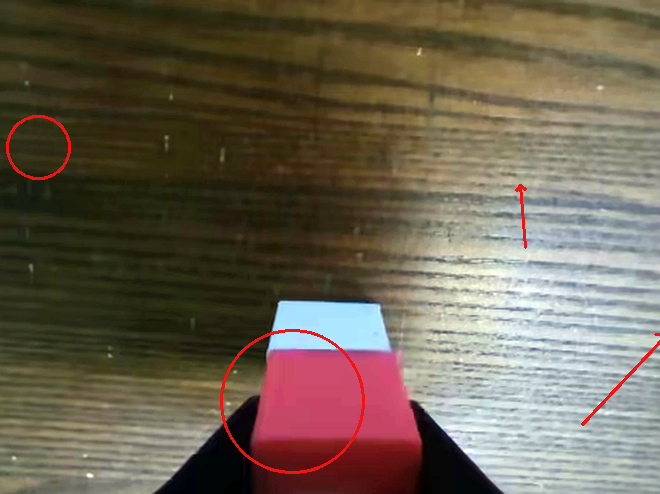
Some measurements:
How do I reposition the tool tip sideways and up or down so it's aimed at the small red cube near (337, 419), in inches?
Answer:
right: 0.1; up: 0.7
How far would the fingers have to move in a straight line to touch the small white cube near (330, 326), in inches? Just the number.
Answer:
0.8
